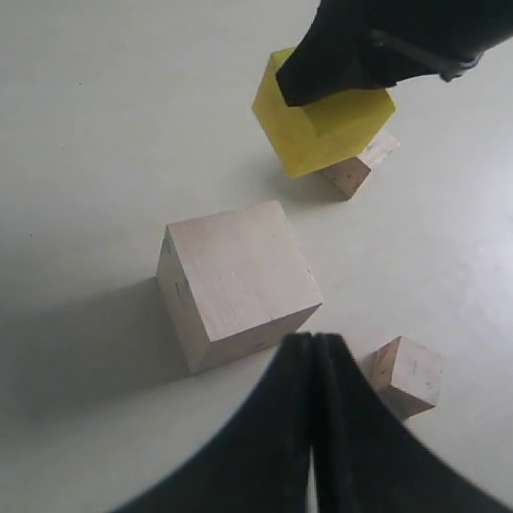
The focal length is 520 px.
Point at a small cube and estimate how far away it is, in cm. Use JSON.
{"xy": [407, 369], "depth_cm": 38.3}
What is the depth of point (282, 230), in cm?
35.8
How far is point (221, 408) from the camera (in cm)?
36.4
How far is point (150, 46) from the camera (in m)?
0.505
